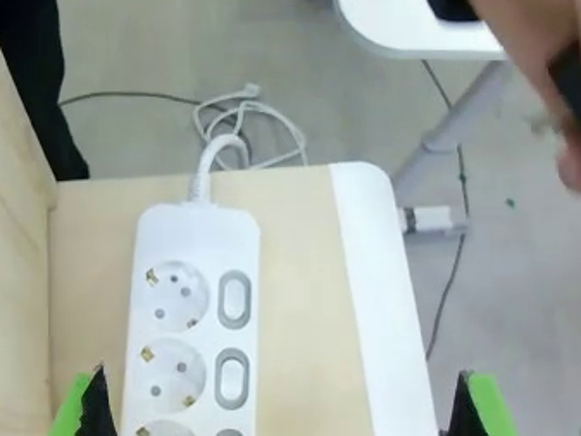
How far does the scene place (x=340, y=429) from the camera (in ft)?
1.128

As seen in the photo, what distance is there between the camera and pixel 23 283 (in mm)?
282

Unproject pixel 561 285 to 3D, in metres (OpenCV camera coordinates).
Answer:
(0.683, 0.169, 1.470)

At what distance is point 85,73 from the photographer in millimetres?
1431

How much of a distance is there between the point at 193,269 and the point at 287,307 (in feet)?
0.221

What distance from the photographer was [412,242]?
143.6 centimetres

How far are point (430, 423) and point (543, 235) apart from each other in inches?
50.71

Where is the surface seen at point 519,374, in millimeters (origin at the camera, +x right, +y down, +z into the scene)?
(541, 367, 1373)

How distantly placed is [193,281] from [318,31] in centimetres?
136.7

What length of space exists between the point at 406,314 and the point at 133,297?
0.163m

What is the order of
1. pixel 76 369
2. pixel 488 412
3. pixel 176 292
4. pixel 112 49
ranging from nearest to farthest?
pixel 488 412, pixel 176 292, pixel 76 369, pixel 112 49

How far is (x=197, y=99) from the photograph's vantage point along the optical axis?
1.454 metres

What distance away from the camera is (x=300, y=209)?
0.385m

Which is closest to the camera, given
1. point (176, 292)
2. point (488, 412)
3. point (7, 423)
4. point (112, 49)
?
point (488, 412)

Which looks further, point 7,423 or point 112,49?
point 112,49

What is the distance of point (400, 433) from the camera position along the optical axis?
34.8 centimetres

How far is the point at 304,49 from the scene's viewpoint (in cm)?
155.4

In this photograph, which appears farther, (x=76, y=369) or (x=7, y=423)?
(x=76, y=369)

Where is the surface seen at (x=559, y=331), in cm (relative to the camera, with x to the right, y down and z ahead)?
(66.4, 27.9, 142.8)

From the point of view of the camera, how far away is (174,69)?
4.826ft

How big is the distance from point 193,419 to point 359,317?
12.0 centimetres

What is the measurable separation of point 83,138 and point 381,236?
3.734 feet
